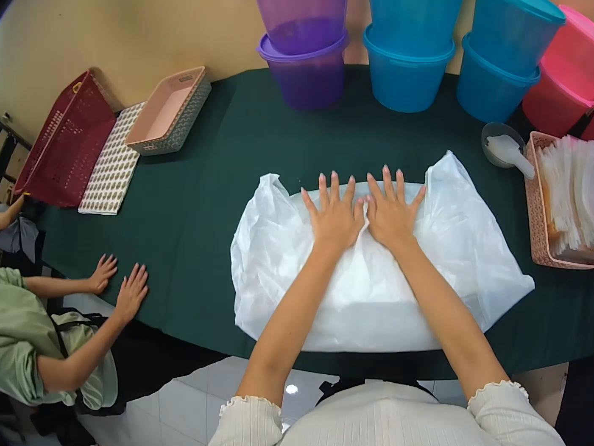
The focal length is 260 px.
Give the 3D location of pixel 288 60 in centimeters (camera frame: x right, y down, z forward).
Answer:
(-3.2, -35.5, 49.4)

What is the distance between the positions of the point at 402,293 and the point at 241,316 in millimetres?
239

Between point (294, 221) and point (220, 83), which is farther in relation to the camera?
point (220, 83)

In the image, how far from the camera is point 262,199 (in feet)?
1.382

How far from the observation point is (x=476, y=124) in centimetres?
50.7

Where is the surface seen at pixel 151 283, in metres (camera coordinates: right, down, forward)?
(-0.370, 0.145, 0.569)

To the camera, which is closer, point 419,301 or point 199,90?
point 419,301

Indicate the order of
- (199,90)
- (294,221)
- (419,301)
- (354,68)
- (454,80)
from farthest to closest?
(199,90)
(354,68)
(454,80)
(294,221)
(419,301)

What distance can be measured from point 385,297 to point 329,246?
10.8cm

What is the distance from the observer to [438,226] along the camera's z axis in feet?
1.207

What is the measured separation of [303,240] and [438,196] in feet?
0.772

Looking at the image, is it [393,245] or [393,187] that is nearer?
[393,245]

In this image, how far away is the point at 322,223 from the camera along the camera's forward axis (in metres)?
0.405

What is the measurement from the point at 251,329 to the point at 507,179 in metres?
0.615

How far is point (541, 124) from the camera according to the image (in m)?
0.407

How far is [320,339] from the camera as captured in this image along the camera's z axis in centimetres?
33.4

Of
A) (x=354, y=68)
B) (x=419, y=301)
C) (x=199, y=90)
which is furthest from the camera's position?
(x=199, y=90)

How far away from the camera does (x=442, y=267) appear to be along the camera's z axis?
0.357 m

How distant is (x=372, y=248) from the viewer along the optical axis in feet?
1.231

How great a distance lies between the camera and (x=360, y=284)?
13.35 inches

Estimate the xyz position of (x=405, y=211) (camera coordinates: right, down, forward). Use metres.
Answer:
(0.178, -0.019, 0.405)

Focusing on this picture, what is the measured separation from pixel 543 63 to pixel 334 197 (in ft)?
2.075

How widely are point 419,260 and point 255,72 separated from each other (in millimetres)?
742
